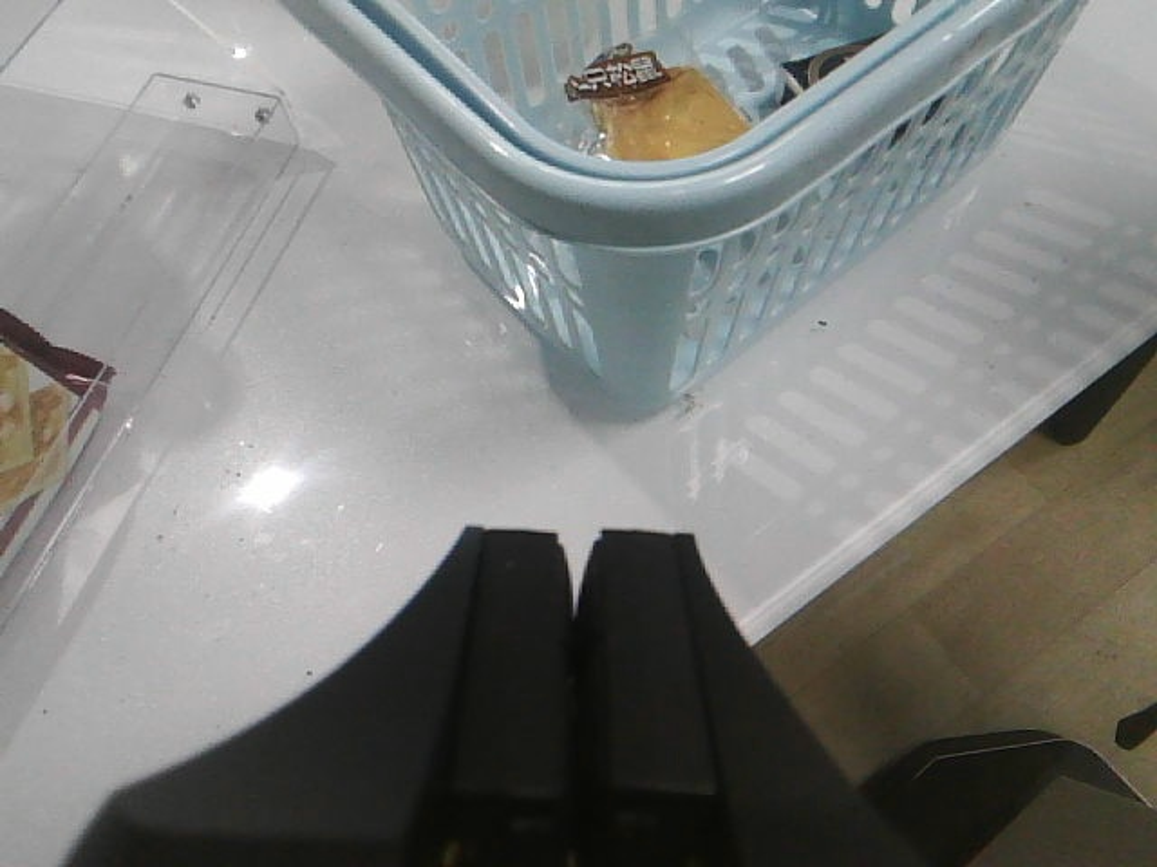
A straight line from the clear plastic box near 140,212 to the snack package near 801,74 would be 356 millimeters long.
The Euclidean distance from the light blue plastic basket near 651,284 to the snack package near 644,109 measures 157 millimeters.
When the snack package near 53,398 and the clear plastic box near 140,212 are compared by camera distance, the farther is the clear plastic box.
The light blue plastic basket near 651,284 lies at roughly 288 millimeters from the camera.
